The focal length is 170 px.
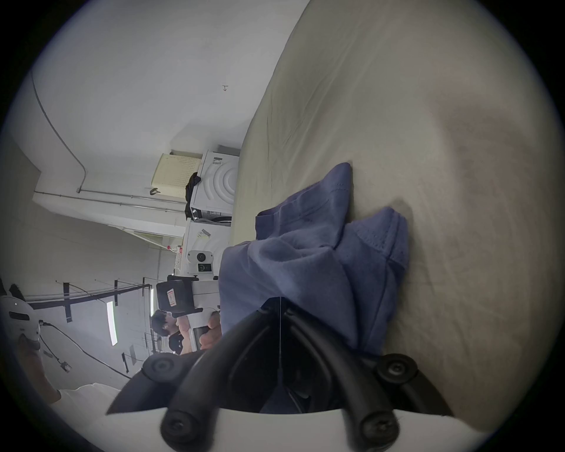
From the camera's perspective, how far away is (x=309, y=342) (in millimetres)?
62

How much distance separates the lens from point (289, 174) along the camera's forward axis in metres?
0.19

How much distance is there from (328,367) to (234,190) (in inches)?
53.22

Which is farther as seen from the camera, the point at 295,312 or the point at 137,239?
the point at 137,239

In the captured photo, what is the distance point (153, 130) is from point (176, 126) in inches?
10.54

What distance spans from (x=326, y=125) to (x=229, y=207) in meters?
1.21

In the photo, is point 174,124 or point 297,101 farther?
point 174,124

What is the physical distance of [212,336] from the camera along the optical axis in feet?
0.72

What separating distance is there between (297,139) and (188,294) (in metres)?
0.24

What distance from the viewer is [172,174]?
131.9 cm

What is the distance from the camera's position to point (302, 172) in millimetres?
160

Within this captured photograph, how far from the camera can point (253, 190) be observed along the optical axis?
41.5cm

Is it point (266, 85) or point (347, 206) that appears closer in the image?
point (347, 206)

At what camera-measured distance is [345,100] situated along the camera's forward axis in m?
0.10

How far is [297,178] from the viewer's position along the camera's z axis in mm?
170

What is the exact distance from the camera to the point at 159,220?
5.803 feet

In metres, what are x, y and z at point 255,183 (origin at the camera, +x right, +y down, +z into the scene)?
(-0.069, -0.108, 0.408)

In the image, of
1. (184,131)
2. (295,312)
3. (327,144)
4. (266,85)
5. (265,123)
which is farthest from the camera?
(184,131)

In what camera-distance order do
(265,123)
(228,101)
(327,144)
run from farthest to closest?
(228,101), (265,123), (327,144)

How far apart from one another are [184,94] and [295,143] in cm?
126.5

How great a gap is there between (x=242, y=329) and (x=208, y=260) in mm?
219

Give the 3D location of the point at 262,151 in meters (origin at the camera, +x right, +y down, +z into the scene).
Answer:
(-0.048, -0.182, 0.379)

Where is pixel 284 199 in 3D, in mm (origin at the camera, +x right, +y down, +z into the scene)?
(2, -32, 196)
